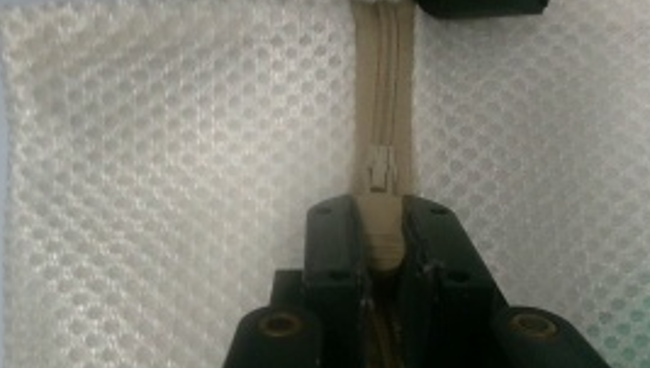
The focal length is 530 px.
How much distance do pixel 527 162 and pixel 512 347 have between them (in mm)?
66

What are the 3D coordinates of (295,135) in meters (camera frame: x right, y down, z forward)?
(-0.006, -0.011, 0.119)

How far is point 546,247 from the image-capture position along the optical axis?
0.115 meters

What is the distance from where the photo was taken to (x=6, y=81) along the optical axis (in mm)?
120

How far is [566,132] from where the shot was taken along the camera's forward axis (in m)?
0.121

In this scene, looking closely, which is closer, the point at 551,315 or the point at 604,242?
the point at 551,315

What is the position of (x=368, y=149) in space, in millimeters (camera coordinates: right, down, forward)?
(8, -7, 104)

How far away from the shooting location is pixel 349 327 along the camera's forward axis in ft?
0.232

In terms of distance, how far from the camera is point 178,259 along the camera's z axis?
4.47 inches

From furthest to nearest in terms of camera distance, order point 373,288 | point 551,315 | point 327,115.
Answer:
point 327,115, point 373,288, point 551,315

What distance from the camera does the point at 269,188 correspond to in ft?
0.387

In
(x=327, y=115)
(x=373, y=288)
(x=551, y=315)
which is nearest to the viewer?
(x=551, y=315)

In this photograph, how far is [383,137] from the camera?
0.104 m

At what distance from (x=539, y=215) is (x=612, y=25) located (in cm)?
4.9

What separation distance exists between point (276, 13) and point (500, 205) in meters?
0.066

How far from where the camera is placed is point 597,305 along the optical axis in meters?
0.113

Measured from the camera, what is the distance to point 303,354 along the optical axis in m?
0.062

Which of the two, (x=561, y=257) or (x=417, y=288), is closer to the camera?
(x=417, y=288)

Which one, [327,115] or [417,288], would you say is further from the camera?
[327,115]

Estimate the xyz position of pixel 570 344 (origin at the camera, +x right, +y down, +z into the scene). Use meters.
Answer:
(0.030, 0.020, 0.063)

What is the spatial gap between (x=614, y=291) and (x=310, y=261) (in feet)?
0.247

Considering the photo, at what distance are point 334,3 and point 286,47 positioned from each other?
16 millimetres

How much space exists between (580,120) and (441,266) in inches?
2.72
